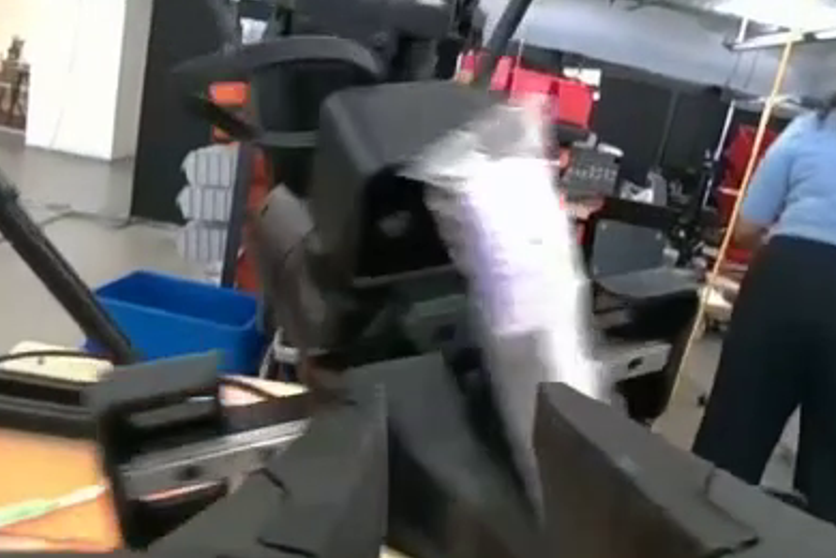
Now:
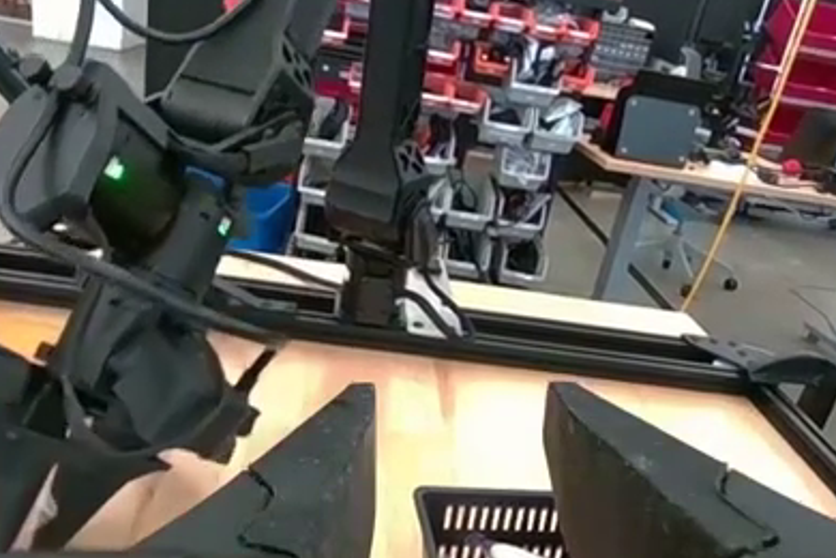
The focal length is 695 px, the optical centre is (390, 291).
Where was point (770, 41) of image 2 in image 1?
[730, 168]
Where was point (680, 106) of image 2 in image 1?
[647, 230]
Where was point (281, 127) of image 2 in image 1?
moved
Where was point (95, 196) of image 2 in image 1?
moved
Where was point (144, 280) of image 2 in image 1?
moved
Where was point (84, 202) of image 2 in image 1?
moved
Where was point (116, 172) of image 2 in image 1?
moved
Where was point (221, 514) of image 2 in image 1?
on the gripper
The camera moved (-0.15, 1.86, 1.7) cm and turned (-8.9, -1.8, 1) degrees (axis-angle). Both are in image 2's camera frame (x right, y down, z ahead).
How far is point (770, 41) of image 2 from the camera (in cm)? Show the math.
Match in image 1: (730, 168)
Lens distortion: small
Corrected for the turn = (730, 168) rotated by (8.9, 1.8, -1) degrees = (769, 43)
Disparity in y = 43 - 41 = 2 px, too small to triangulate
Depth: about 376.0 cm
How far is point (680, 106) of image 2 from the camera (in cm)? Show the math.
Match in image 1: (647, 230)
Lens distortion: small
Corrected for the turn = (647, 230) rotated by (8.9, 1.8, -1) degrees = (677, 112)
Disparity in y = 112 - 106 = 6 px, too small to triangulate
Depth: about 208.8 cm
